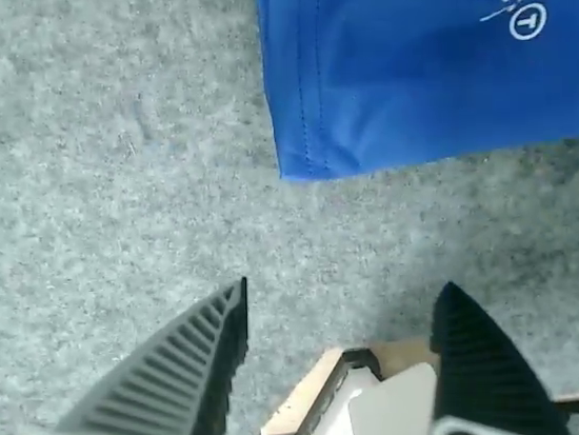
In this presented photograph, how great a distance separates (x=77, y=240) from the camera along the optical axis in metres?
0.193

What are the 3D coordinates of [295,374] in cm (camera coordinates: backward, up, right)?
(-22.9, -7.4, 0.3)

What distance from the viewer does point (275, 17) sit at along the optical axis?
0.148 m

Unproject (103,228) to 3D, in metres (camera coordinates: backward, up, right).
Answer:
(-0.191, -0.004, -0.074)

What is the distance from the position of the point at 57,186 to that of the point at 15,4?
0.208 feet

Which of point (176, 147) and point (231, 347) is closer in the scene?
point (231, 347)

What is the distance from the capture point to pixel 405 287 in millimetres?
214

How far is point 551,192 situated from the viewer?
0.652ft

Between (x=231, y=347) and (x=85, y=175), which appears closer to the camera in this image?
(x=231, y=347)

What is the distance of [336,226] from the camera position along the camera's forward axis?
0.643 feet

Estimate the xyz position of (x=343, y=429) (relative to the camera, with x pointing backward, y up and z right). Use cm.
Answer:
(-20.9, -9.1, 2.3)

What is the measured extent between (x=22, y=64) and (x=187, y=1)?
5.9cm

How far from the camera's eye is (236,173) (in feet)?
0.599

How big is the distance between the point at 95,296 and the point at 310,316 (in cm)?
9.4

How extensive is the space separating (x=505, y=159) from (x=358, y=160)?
0.062 metres

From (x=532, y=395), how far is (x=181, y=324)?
2.83 inches

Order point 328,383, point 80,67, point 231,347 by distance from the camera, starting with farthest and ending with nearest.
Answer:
point 328,383
point 80,67
point 231,347

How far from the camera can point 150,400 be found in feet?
0.284

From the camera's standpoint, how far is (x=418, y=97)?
0.545 ft

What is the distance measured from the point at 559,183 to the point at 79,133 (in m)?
0.187

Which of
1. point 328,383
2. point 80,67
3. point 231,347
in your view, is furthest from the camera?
point 328,383

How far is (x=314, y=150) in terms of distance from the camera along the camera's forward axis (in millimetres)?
171

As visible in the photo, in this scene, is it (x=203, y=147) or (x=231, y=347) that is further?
(x=203, y=147)
